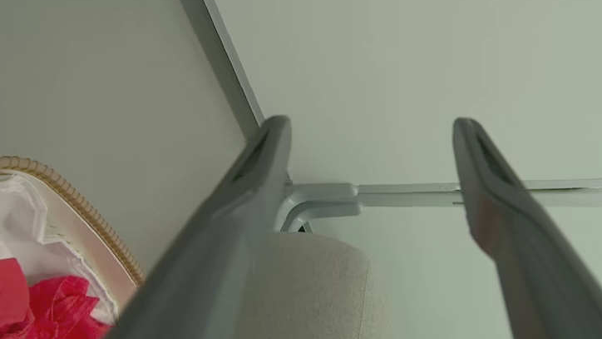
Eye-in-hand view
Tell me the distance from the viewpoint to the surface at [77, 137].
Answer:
0.610 metres
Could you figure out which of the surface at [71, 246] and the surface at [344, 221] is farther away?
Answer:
the surface at [344, 221]
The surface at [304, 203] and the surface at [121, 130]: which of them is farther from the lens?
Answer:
the surface at [304, 203]
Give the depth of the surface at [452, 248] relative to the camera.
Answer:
1.019 metres
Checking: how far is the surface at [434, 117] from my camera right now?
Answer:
0.789 metres
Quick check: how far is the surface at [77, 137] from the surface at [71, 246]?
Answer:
0.195 metres
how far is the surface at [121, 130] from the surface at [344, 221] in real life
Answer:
0.580 metres
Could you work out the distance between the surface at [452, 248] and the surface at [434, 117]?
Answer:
0.404 metres
